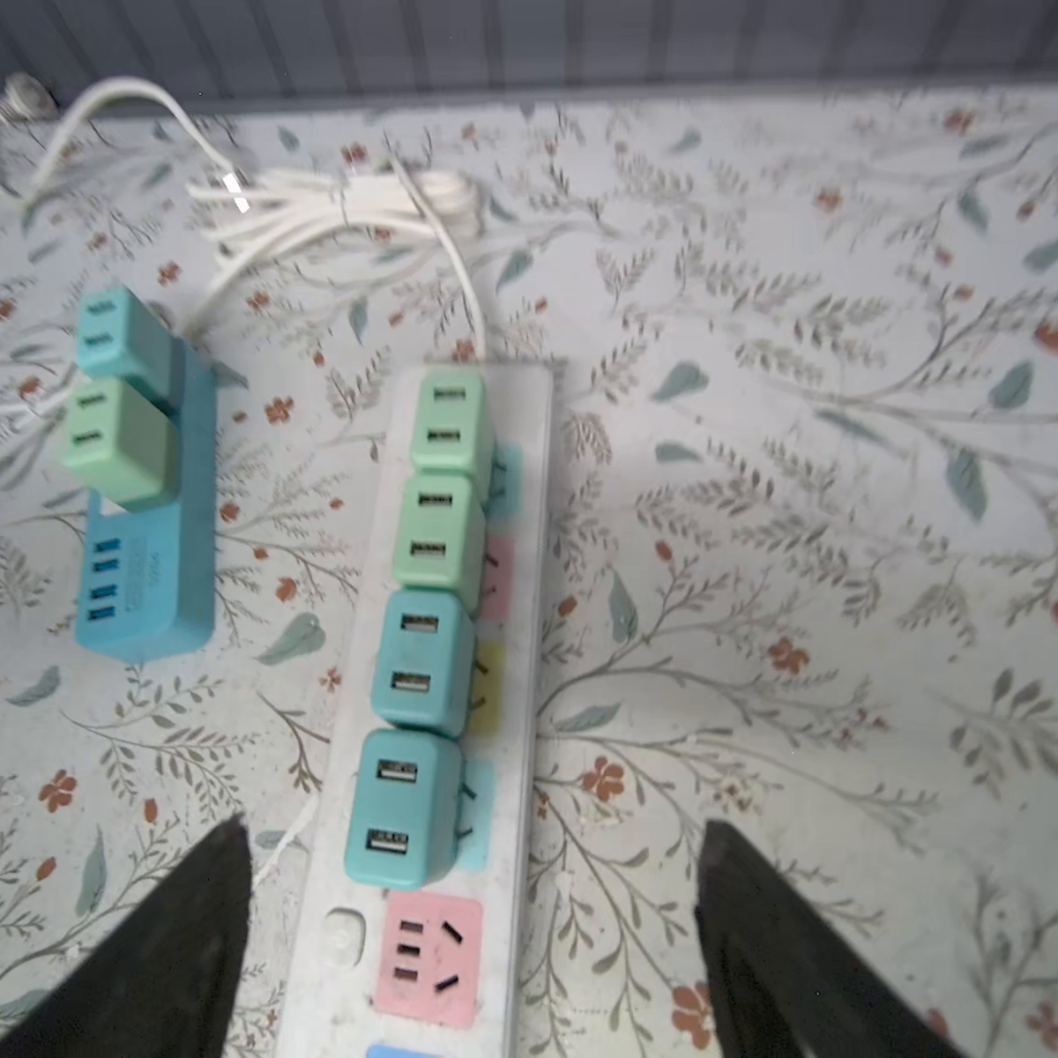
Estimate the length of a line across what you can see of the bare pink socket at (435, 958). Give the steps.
True span ≈ 3.4 cm
Edge pixels: (382, 951), (480, 965)
Apparent span = √((480 - 382)² + (965 - 951)²) = 99 px
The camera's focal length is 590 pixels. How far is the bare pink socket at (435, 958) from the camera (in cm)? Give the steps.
Distance = focal length · true span / apparent span = 590 · 3.4 / 99 = 20.3 cm
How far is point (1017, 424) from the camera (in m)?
0.270
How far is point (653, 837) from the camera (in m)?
0.230
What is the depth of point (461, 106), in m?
0.416
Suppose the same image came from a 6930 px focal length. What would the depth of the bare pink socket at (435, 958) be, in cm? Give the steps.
Distance = focal length · true span / apparent span = 6930 · 3.4 / 99 = 238.0 cm
